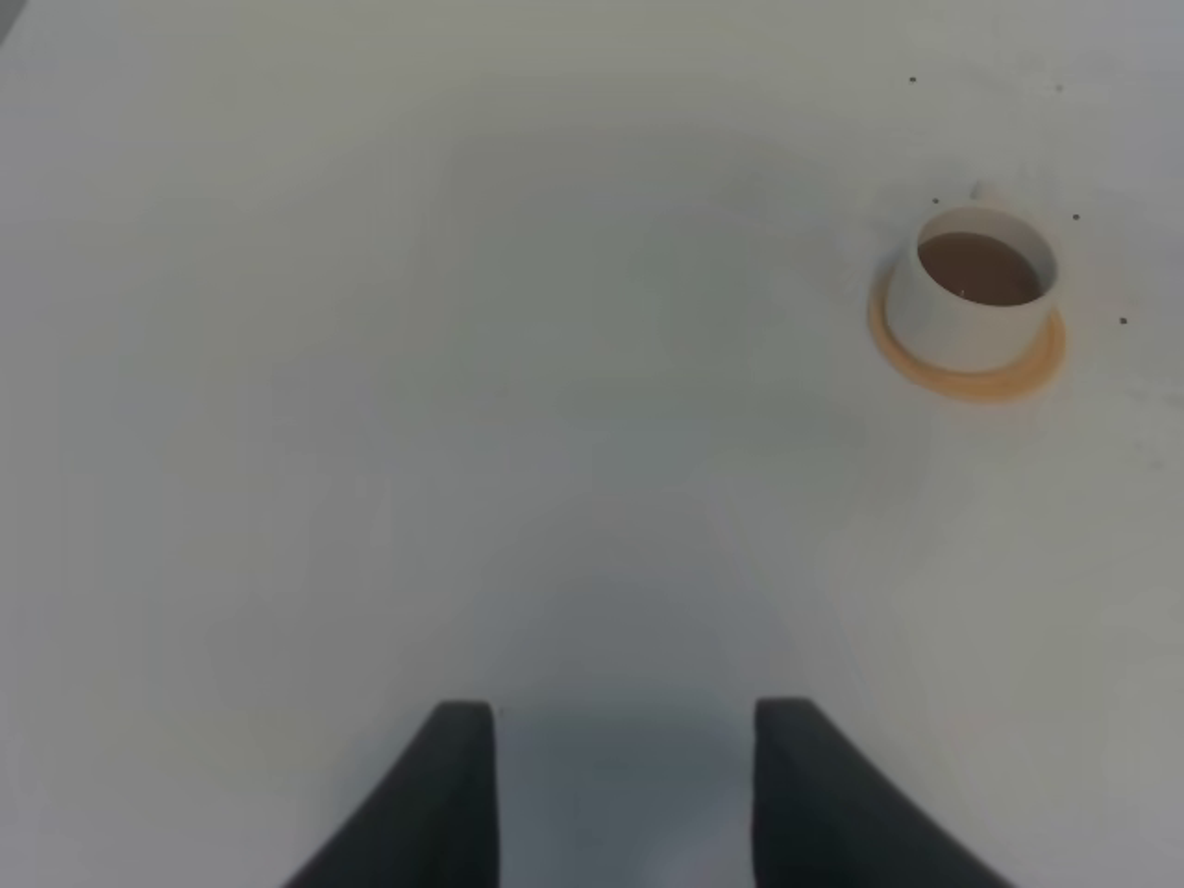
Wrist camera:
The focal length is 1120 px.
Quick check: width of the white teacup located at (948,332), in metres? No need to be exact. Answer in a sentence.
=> To fit around the white teacup located at (948,332), the fingers should spread 0.05 metres.
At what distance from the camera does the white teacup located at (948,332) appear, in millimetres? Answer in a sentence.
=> The estimated depth of the white teacup located at (948,332) from the camera is 398 millimetres.
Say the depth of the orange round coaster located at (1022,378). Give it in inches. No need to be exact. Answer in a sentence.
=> The distance from the camera to the orange round coaster located at (1022,378) is 16 inches.
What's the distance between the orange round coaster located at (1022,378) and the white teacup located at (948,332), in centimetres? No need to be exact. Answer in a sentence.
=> Measured in 3D, the distance from the orange round coaster located at (1022,378) to the white teacup located at (948,332) is 4 centimetres.
